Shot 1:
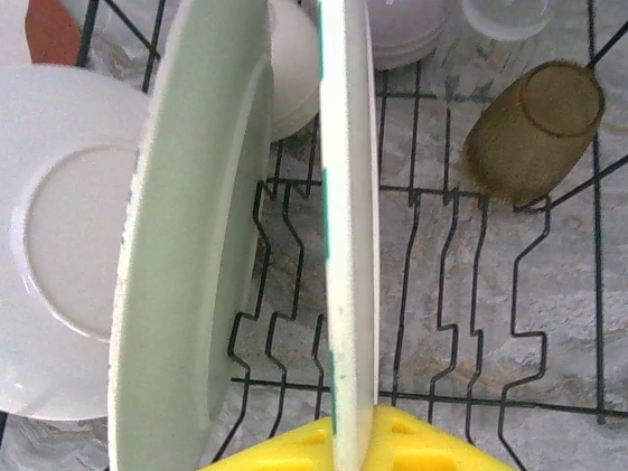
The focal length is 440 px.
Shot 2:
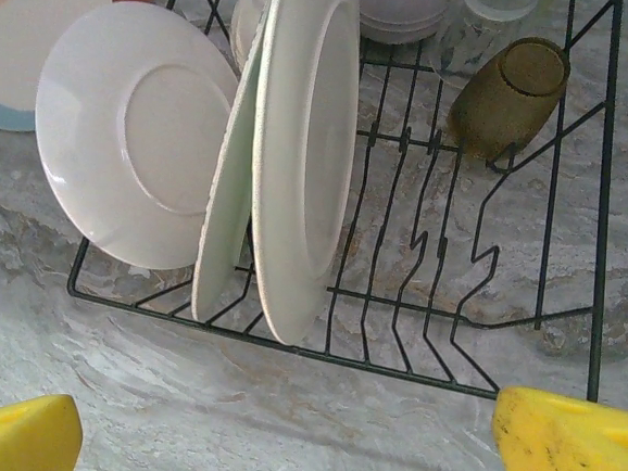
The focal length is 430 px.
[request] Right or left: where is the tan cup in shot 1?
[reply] right
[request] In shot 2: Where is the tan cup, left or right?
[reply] right
